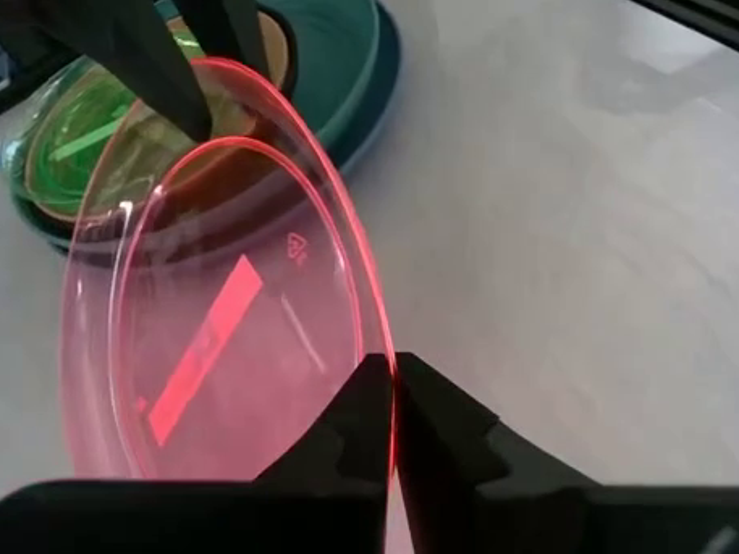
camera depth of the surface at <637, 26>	290 millimeters.
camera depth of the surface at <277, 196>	255 millimeters.
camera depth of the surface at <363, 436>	68 millimeters.
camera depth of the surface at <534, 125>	273 millimeters.
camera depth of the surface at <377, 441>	67 millimeters.
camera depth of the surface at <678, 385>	191 millimeters.
